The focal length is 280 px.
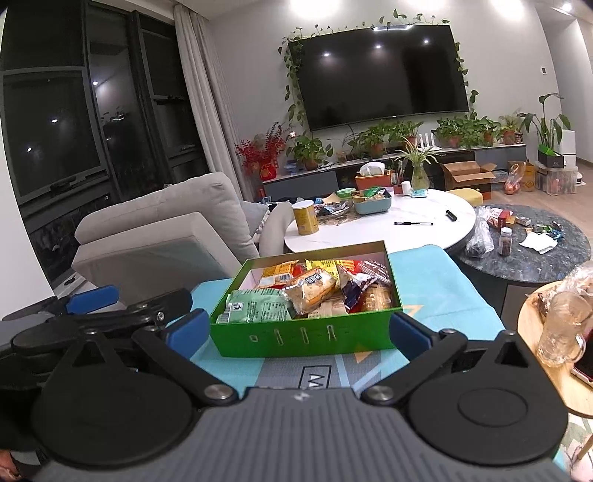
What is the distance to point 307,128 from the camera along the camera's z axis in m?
2.449

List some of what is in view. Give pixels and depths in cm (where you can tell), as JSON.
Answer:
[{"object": "dark marble table", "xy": [534, 255], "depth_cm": 66.6}, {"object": "green box", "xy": [304, 335], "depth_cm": 35.4}, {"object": "grey sofa", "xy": [163, 230], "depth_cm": 60.3}, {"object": "light blue mat", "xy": [437, 281], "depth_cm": 44.5}, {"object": "white round table", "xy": [388, 226], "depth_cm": 95.4}, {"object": "glass mug", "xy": [563, 326]}]

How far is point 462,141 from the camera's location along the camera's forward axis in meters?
2.084

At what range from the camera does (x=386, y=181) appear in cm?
126.4

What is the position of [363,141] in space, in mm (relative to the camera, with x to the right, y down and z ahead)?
(576, -942, 2305)

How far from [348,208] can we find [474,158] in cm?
183.0

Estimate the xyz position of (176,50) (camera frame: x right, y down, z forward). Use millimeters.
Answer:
(-1167, -1870, 1941)

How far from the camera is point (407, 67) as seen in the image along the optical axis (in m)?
2.023

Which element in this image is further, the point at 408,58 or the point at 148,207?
the point at 408,58

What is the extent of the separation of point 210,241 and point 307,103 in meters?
2.170

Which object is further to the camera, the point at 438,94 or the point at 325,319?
the point at 438,94

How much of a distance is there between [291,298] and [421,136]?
8.264 ft

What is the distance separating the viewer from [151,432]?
0.038m

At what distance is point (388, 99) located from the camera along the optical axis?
220.0 centimetres

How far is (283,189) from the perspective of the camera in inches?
99.69

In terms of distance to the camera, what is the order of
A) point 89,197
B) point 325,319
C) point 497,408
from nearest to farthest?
1. point 497,408
2. point 325,319
3. point 89,197

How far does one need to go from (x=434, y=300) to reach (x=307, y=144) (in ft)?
7.244

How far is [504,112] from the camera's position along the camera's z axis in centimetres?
200.5
